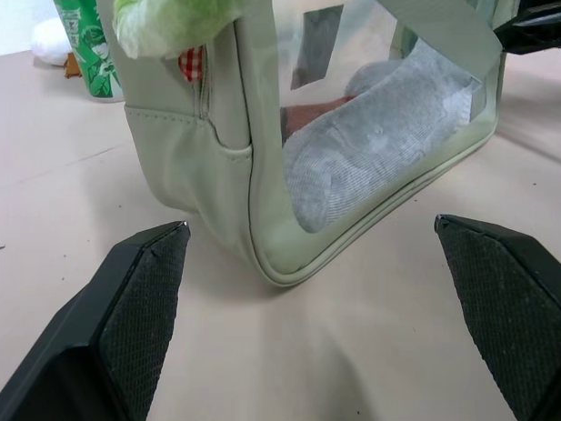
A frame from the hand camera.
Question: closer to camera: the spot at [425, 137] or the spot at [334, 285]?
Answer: spot at [334, 285]

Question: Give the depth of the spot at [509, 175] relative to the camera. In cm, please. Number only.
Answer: 23.8

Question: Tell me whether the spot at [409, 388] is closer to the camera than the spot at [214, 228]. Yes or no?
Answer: Yes.

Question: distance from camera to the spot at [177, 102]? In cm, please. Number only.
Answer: 12.9

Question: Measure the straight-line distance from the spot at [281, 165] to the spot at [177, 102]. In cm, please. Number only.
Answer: 4.5

